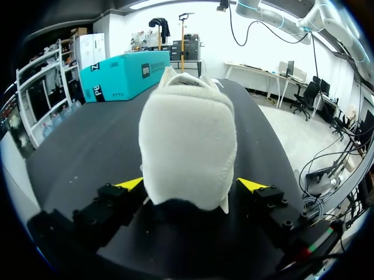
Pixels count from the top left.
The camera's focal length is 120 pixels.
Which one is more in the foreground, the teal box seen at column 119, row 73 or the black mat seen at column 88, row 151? black mat
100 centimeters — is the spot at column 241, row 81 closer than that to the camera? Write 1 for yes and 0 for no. 0
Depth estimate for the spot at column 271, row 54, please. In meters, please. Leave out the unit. 2.00
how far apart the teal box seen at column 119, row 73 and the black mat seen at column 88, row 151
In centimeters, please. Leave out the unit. 26
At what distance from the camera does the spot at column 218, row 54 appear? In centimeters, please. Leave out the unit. 238
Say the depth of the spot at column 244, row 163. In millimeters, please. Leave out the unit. 165
